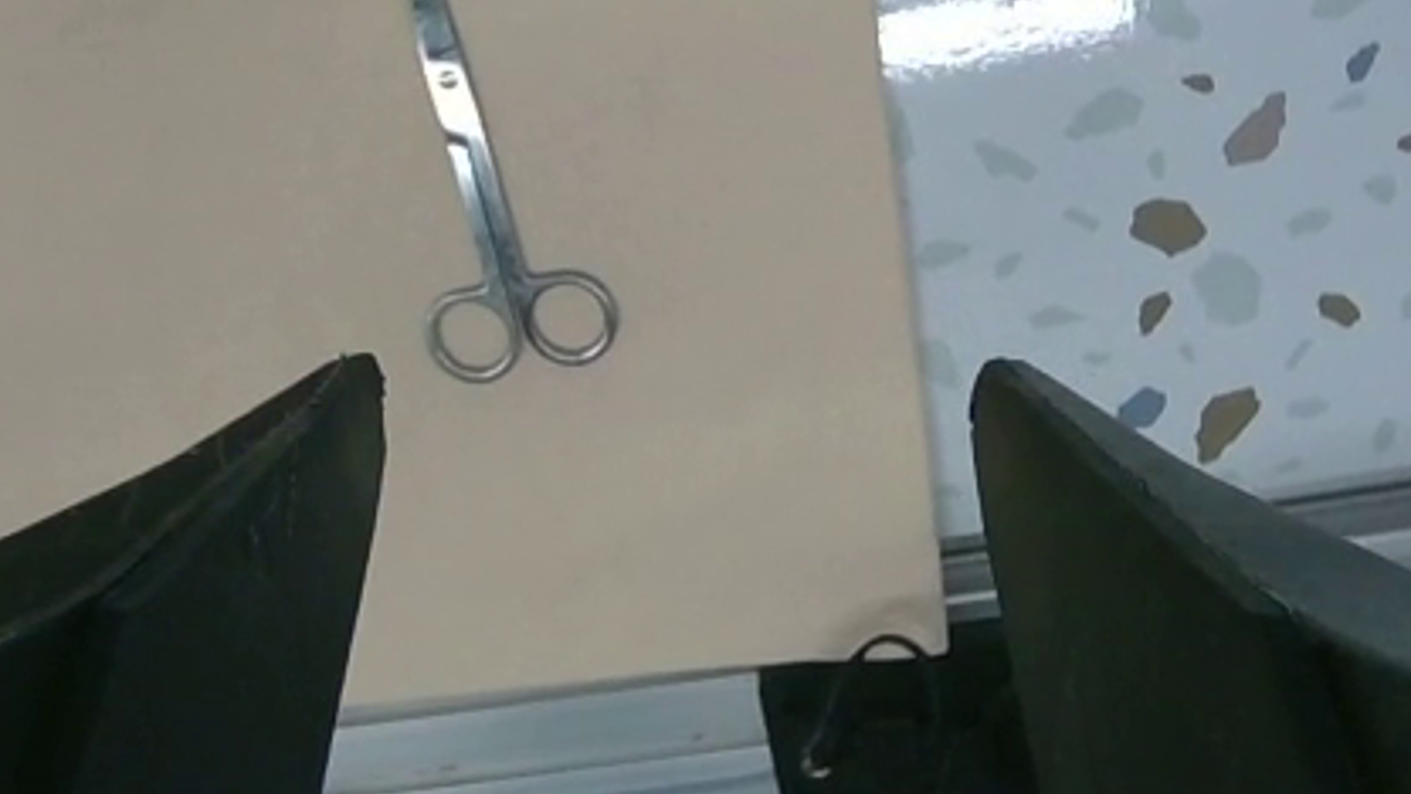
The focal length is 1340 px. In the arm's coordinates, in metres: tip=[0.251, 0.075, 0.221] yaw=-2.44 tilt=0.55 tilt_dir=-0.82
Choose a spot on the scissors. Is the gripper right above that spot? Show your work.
Scissors: pixel (507, 293)
Spot straight below the gripper: (707, 41)
Error right in the image ≈ -0.056 m
Error up in the image ≈ -0.073 m
Image right, in the arm's axes = (cos(yaw), sin(yaw)) = (cos(-2.44), sin(-2.44)) = (-0.764, -0.645)
Image up, in the arm's axes = (-sin(yaw), cos(yaw)) = (0.645, -0.764)
Move = error right · image right + error up · image up = -0.056 · (-0.764, -0.645) + (-0.073) · (0.645, -0.764) = (-0.004, 0.092) m
Target = tip + move = (0.251, 0.075) + (-0.004, 0.092) = (0.247, 0.167) m
Distance to move = √((-0.004)² + 0.092²) = 0.092 m
Lined up (within 0.02 m)? 0.092 ≥ 0.02, so no
